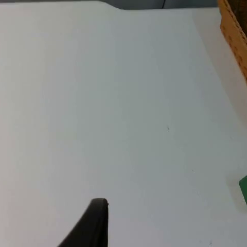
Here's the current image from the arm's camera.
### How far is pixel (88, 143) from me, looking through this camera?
462 mm

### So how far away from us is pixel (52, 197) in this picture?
416 mm

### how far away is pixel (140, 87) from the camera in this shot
528 mm

